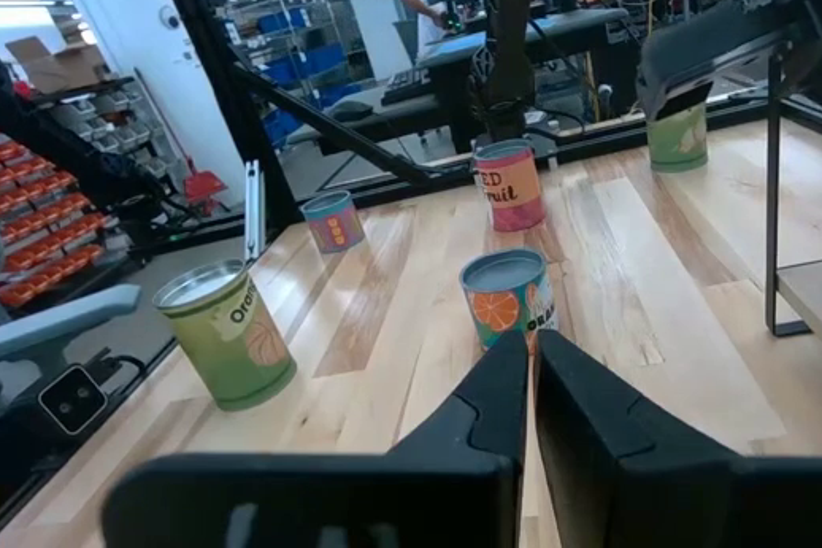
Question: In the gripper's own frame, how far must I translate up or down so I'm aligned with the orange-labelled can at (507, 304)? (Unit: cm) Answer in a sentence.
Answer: The TCP, moving up or down in the end effector's frame to center on the orange-labelled can at (507, 304), needs to go 8.9 cm down.

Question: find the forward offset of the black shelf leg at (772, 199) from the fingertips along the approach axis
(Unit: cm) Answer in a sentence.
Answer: Measured along the approach axis, the fingertips are short of the black shelf leg at (772, 199) by 18.6 cm.

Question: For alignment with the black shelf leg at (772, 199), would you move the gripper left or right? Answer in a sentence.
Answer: The lateral correction needed for the black shelf leg at (772, 199) is to the right.

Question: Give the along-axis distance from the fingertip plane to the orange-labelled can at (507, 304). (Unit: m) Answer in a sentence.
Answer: The forward distance from the fingertips along the gripper's pointing direction to the orange-labelled can at (507, 304) is 0.219 m.

